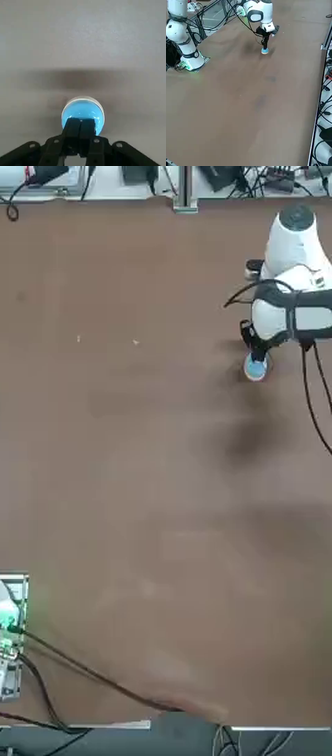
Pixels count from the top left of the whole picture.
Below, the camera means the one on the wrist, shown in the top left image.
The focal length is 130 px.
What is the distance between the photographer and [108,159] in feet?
0.31

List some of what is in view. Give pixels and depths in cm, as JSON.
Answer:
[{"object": "blue bell", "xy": [83, 112], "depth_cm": 17.5}]

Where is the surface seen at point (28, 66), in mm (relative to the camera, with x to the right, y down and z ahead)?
(-77, -23, 195)

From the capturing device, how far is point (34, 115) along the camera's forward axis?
0.21 meters

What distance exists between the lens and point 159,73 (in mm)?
183

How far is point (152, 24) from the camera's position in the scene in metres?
0.17

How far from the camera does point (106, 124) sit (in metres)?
0.20

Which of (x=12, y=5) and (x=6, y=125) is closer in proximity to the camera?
(x=12, y=5)

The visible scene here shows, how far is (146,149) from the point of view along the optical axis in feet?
0.68

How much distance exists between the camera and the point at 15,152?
91 mm

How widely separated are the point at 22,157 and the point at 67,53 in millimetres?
135

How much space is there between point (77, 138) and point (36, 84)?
11.7 cm

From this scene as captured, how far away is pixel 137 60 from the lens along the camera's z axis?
0.598ft

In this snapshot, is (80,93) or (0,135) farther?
(0,135)

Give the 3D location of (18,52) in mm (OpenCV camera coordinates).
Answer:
(-90, -43, 192)

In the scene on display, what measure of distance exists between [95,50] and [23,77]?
11.2cm

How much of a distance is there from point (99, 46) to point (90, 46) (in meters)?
0.01

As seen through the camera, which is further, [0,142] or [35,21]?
[0,142]
